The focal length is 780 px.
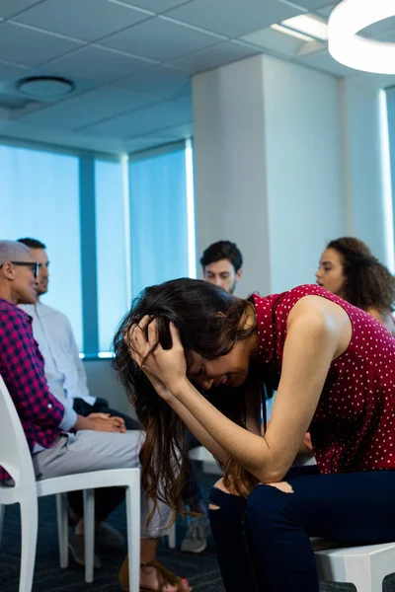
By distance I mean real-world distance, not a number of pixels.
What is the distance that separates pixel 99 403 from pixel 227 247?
3.94ft

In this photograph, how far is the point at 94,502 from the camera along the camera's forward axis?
3209 millimetres

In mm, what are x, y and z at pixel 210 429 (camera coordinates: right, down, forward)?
(26, 260, 1525)

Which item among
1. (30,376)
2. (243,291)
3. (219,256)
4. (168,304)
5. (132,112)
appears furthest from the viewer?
(132,112)

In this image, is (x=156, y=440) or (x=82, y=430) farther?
(x=82, y=430)

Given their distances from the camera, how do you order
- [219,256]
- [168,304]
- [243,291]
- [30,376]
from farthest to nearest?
1. [243,291]
2. [219,256]
3. [30,376]
4. [168,304]

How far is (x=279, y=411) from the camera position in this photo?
1.48m

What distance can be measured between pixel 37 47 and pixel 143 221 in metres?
2.90

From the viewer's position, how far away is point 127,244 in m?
7.92

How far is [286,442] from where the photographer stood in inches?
58.6

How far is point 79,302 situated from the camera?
24.6 feet

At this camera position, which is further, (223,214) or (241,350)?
(223,214)

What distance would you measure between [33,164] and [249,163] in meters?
2.76

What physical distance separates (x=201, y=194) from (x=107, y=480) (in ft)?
10.7

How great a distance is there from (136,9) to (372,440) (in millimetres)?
3452

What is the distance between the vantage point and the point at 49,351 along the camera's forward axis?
12.1 ft

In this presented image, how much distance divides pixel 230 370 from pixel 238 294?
386 cm

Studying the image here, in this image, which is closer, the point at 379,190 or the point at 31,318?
the point at 31,318

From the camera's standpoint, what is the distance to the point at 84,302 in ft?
24.8

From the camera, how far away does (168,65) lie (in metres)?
5.33

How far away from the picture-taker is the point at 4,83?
576 centimetres

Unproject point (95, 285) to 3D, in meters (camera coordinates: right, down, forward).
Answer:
(-1.00, -0.10, 7.66)

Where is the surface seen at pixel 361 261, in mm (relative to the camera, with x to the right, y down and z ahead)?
(755, -156, 3598)
